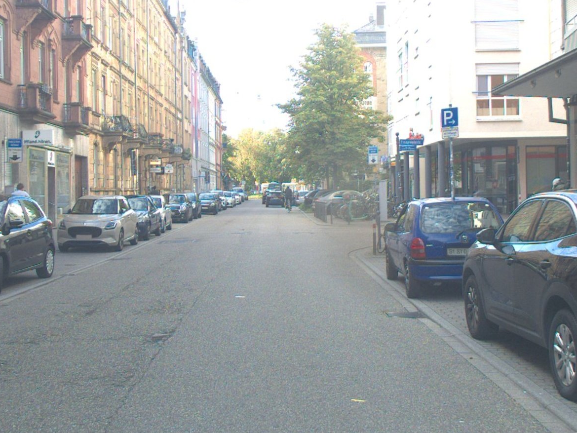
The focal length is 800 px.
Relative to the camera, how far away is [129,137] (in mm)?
43193

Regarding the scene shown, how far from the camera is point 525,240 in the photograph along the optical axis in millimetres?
7394

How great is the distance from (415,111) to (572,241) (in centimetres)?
3589

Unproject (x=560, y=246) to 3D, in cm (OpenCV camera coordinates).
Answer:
(193, 20, 575)

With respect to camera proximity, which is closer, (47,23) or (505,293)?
(505,293)

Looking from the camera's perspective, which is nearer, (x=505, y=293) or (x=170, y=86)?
(x=505, y=293)

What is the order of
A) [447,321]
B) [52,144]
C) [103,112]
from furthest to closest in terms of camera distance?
1. [103,112]
2. [52,144]
3. [447,321]

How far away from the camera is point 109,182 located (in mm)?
43188

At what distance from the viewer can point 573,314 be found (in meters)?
5.99

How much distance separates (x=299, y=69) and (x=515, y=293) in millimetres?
49205

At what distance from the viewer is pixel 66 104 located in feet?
111

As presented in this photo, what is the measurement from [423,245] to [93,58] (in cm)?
3113

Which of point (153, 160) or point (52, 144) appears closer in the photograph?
point (52, 144)

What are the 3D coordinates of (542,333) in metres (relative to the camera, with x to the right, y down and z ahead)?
(2.10, 0.92, 6.73)

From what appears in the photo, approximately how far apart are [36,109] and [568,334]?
967 inches

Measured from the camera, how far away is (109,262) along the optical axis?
18540mm

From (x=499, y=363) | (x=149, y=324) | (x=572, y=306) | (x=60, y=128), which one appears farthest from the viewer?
(x=60, y=128)

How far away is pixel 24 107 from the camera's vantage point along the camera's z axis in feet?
95.4

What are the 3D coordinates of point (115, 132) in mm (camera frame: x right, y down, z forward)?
(-9043, -4216, 41306)

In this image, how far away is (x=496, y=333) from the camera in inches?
331

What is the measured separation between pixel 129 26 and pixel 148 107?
826 centimetres

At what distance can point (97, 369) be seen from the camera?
6952 millimetres

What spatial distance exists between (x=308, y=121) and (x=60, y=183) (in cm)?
2217
